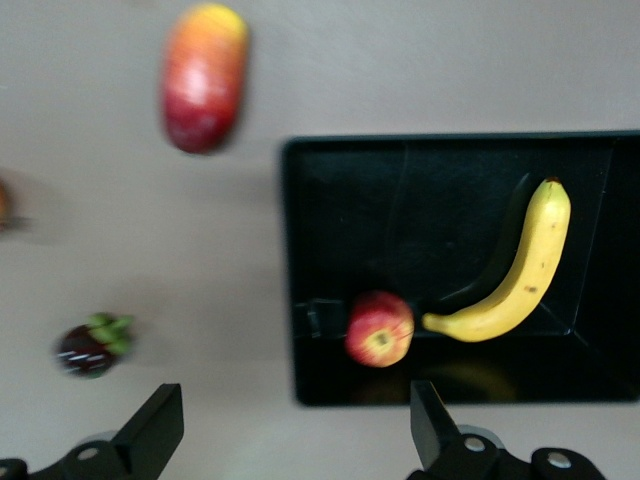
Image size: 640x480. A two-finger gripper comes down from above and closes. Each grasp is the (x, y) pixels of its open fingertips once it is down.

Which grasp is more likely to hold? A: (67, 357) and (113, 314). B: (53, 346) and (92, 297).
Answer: A

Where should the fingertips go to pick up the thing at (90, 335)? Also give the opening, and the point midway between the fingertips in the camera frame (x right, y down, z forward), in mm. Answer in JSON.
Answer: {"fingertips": [[64, 319], [126, 364]], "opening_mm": 82, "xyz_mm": [-251, 108, 425]}

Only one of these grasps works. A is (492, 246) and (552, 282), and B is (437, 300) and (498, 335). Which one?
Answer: A

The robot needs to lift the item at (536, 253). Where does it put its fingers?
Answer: [[496, 224], [560, 264]]

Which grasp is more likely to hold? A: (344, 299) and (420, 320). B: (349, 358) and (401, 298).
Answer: A

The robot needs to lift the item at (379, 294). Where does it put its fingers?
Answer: [[335, 331], [420, 314]]

